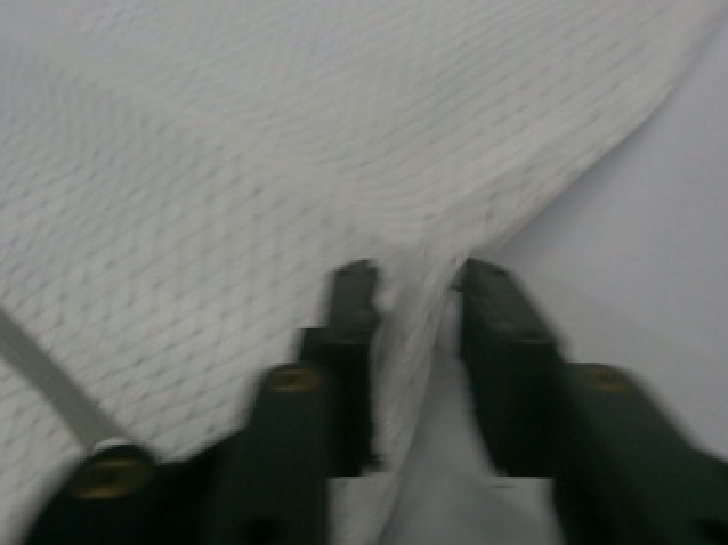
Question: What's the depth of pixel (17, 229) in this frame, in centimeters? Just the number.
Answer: 13.5

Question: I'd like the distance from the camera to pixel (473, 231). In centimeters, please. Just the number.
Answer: 10.4

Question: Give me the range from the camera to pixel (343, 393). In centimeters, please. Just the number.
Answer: 7.3

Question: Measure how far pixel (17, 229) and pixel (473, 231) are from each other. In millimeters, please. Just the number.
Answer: 121

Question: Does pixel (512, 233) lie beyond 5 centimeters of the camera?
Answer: Yes

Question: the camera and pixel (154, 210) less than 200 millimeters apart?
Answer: Yes

